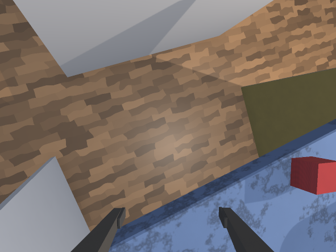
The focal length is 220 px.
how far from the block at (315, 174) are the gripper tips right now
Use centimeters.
16.8 cm
